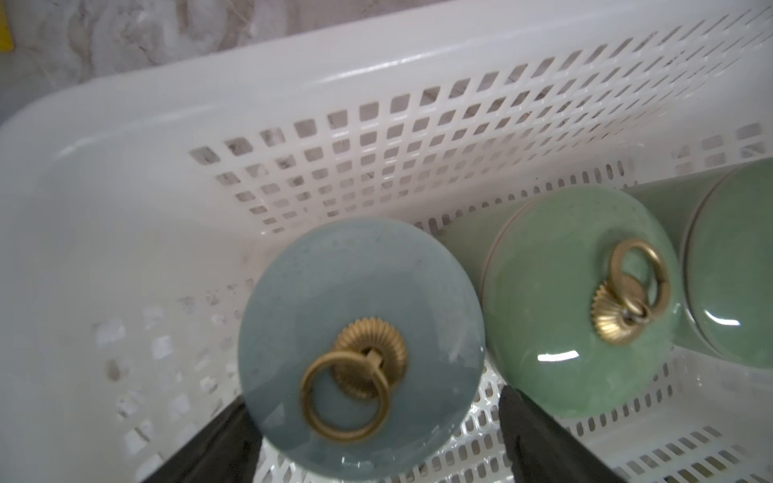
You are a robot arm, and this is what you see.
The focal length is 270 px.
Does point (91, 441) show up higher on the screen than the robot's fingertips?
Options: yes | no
no
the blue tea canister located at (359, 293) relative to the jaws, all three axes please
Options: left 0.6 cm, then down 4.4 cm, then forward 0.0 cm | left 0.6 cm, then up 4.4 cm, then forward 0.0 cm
left 0.6 cm, then up 4.4 cm, then forward 0.0 cm
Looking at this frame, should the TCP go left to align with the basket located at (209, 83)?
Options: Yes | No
Yes
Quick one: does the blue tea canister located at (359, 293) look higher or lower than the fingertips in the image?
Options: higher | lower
higher
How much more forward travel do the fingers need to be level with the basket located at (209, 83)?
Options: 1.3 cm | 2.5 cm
1.3 cm
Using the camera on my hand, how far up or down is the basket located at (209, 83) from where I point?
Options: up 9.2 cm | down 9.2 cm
up 9.2 cm
